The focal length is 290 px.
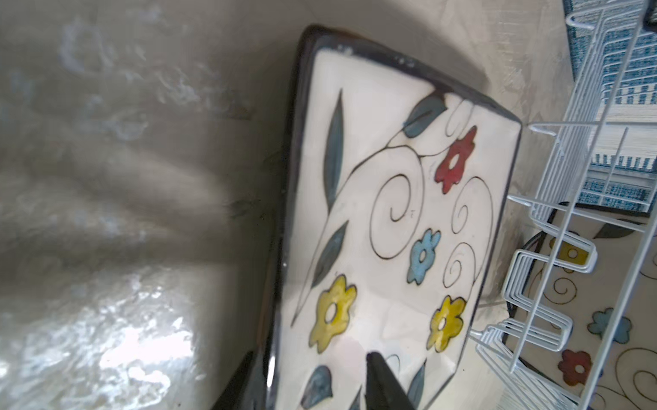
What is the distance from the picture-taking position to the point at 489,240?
229mm

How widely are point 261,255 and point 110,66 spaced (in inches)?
3.05

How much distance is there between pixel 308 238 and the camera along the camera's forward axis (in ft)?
0.31

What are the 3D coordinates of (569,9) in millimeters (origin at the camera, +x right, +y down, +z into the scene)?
(253, -192, 313)

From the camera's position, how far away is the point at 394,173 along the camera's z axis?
126 millimetres

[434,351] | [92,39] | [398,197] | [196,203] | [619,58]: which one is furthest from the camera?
[619,58]

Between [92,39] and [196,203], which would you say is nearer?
[92,39]

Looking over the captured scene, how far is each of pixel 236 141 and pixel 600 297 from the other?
441mm

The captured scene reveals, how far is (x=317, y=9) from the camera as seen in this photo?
0.11m

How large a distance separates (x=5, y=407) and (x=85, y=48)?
0.305 feet

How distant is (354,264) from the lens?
0.403 feet

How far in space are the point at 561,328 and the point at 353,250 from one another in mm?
383

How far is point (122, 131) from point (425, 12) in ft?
0.50

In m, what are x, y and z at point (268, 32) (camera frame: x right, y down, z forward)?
(-0.021, -0.056, 0.099)

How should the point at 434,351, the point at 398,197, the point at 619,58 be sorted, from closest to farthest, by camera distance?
the point at 398,197 → the point at 434,351 → the point at 619,58

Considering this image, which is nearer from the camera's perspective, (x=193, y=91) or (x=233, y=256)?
(x=193, y=91)

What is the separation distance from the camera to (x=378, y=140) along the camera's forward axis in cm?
11.1

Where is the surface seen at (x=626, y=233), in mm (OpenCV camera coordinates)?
(337, 30, 339)

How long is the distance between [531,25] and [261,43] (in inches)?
10.67

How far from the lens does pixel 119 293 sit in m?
0.09

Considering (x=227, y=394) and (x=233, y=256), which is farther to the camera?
(x=233, y=256)

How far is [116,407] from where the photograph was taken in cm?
9.5

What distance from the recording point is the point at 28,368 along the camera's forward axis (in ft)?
0.25
